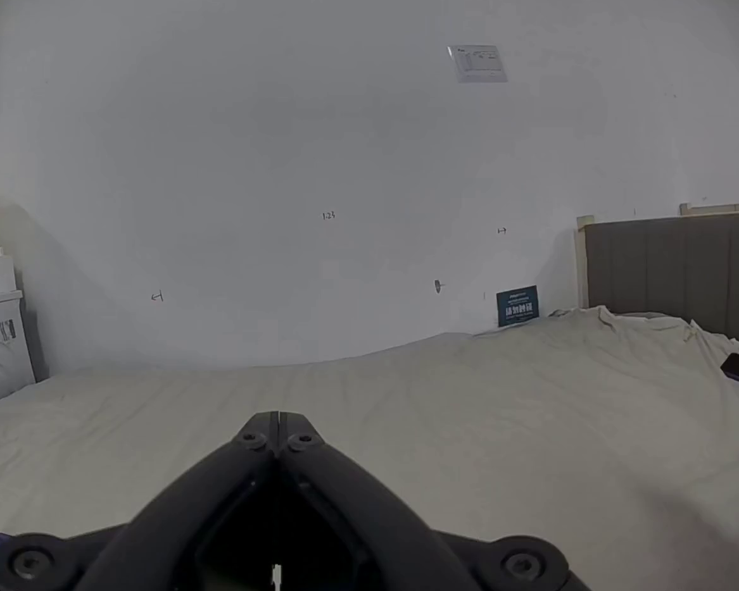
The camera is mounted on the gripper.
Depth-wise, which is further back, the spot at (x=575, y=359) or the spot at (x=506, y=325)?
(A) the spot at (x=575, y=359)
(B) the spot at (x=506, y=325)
(B) the spot at (x=506, y=325)
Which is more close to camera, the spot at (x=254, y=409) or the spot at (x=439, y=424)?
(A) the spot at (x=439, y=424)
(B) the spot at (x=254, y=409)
(A) the spot at (x=439, y=424)
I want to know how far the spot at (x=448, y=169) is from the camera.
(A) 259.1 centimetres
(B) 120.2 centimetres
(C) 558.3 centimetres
(B) 120.2 centimetres
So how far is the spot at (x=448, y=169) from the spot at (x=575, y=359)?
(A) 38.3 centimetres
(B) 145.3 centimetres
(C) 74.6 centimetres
(C) 74.6 centimetres
